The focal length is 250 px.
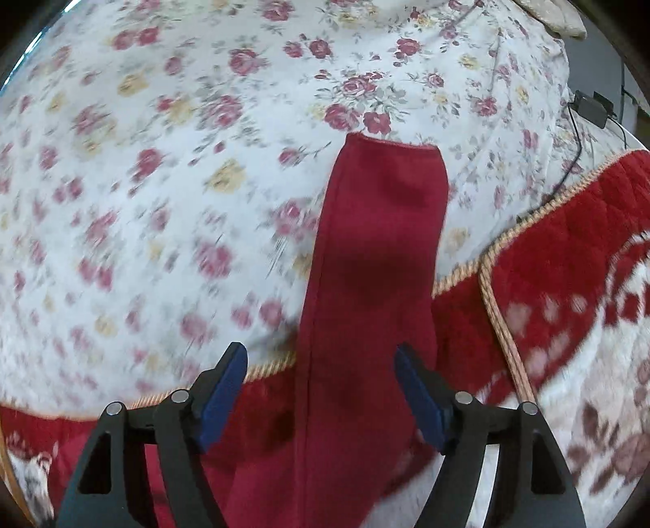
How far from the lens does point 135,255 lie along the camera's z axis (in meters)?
0.17

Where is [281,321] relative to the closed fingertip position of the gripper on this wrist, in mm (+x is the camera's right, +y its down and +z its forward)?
(-34, -2, 76)

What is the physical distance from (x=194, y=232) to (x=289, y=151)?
0.320ft

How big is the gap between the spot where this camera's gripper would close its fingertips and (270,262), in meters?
0.09

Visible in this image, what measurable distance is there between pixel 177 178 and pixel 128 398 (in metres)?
0.28

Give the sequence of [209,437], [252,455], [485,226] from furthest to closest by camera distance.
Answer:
1. [485,226]
2. [252,455]
3. [209,437]

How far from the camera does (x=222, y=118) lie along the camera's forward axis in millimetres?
167

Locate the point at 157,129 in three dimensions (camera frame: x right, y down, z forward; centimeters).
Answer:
(-14.6, -13.4, 15.6)

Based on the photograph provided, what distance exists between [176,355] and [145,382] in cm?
7.7

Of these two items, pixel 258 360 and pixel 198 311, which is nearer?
pixel 198 311

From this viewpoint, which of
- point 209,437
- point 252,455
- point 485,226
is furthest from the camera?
point 485,226

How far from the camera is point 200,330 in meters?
0.20

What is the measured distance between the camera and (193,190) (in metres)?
0.17

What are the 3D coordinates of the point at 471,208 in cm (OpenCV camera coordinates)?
(13.8, -6.6, 19.3)

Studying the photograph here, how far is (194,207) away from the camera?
0.17 metres

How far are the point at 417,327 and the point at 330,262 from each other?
0.282ft

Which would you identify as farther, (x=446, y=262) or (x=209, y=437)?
(x=446, y=262)

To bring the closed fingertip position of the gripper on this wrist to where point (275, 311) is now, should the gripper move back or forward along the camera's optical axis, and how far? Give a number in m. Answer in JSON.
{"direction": "forward", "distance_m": 0.071}

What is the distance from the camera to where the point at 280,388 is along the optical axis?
207mm

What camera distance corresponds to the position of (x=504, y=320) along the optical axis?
15.8 centimetres

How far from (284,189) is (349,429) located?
0.614ft

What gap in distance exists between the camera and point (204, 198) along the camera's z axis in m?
0.17

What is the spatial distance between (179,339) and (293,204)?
15.6 cm

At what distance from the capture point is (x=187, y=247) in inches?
7.03

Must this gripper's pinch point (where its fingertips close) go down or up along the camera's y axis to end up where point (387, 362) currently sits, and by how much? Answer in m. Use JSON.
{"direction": "down", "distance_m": 0.026}

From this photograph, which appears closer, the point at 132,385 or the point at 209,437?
the point at 209,437

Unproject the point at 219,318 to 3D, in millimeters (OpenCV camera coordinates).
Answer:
(-85, 32, 196)
